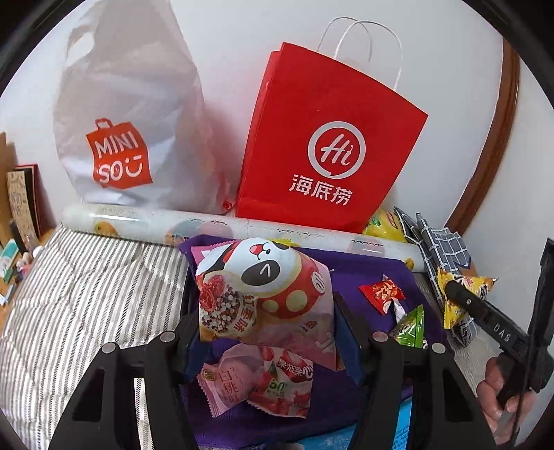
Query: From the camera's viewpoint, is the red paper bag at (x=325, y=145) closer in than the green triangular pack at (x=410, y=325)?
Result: no
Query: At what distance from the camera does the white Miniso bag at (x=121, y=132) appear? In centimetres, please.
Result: Somewhere near 16.5 cm.
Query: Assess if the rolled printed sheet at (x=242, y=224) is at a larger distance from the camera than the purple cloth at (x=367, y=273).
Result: no
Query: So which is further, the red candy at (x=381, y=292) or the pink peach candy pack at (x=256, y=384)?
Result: The red candy is the farther one.
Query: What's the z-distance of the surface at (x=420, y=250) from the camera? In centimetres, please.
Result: 36.8 cm.
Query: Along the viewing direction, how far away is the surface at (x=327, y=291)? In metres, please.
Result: Close to 0.094 m.
